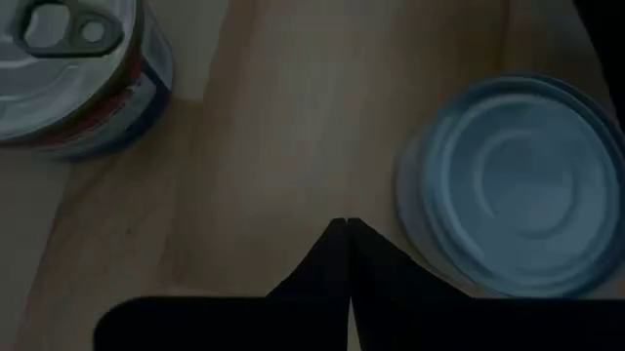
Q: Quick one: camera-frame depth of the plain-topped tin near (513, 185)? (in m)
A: About 0.116 m.
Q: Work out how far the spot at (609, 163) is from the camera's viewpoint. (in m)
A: Maybe 0.117 m.
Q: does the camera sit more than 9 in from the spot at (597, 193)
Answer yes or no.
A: No.
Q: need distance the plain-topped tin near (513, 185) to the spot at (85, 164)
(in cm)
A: They're about 17.2 cm apart.
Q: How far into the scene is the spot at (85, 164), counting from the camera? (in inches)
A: Roughly 5.3 in from the viewpoint.
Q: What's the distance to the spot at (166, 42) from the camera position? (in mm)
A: 138 mm or so.
